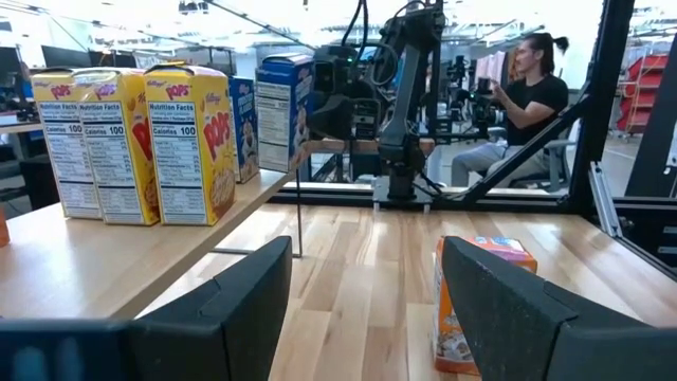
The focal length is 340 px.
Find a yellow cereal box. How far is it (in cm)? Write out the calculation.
Location: (55, 91)
Edge pixels: (52, 69), (78, 217)
Size in the image = √((78 - 52)² + (217 - 69)²) = 150 px
Real size ≈ 12.2 cm
Depth = focal length · real size / size in the image = 340 · 12.2 / 150 = 27.7 cm
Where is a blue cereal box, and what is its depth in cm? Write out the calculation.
Location: (286, 74)
Edge pixels: (285, 54), (285, 170)
Size in the image = 170 - 54 = 116 px
Real size ≈ 12.6 cm
Depth = focal length · real size / size in the image = 340 · 12.6 / 116 = 36.9 cm
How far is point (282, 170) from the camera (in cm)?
39.5
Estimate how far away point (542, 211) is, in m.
0.72
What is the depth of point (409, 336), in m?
0.37
